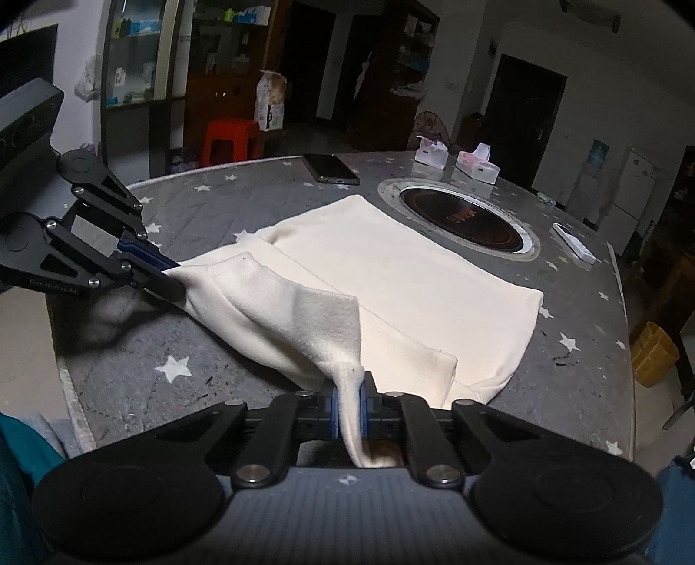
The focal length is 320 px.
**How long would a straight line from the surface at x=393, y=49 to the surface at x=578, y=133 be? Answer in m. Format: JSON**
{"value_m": 2.82}

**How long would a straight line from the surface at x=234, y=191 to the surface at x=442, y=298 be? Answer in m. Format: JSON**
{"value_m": 0.32}

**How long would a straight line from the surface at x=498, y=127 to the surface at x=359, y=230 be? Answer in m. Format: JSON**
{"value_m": 4.85}

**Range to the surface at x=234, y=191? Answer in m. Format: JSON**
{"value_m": 0.42}

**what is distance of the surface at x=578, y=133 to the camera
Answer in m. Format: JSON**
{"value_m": 3.24}

